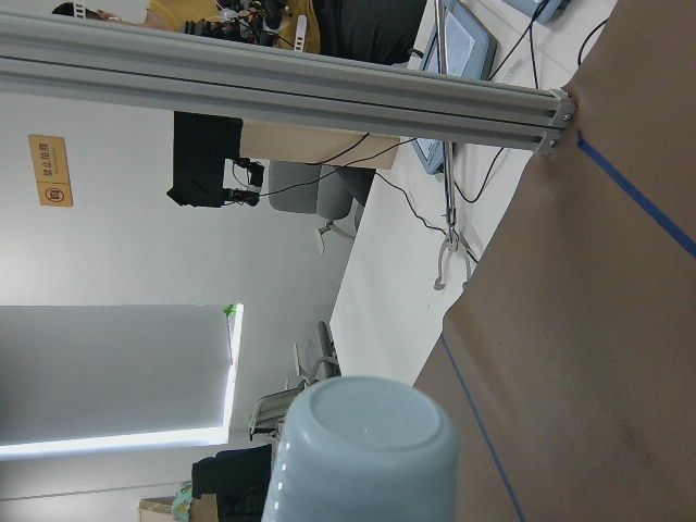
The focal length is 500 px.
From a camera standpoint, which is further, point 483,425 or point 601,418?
point 483,425

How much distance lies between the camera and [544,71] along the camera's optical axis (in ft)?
2.512

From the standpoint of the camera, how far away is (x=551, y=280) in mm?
591

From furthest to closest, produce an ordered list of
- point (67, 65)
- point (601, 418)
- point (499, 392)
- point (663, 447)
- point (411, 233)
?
point (411, 233) → point (499, 392) → point (601, 418) → point (663, 447) → point (67, 65)

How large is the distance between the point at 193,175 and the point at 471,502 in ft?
3.082

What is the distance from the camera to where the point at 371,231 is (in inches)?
57.55

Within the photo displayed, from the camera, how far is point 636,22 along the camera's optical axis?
484 millimetres

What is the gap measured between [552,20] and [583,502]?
65.3 cm

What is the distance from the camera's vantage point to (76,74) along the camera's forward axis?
0.419 meters

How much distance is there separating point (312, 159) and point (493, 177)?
52.2 cm

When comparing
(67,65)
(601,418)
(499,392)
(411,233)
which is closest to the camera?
(67,65)

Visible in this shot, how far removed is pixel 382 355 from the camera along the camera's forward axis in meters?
1.358

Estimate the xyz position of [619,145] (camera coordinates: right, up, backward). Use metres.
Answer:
(0.270, 0.114, -0.503)

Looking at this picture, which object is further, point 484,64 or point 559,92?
point 484,64

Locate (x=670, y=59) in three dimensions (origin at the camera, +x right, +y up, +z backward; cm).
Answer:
(28.9, 18.0, -45.0)

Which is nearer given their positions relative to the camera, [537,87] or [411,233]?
[537,87]

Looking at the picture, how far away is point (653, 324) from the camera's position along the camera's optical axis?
1.520 feet

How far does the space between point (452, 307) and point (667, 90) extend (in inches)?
17.03

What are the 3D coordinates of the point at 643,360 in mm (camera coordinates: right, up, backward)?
(277, -95, -473)

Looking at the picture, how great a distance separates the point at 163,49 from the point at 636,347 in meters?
0.506

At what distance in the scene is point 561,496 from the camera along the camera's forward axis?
0.569 m

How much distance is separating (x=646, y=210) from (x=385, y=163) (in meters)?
0.880

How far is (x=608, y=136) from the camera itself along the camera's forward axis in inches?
20.31
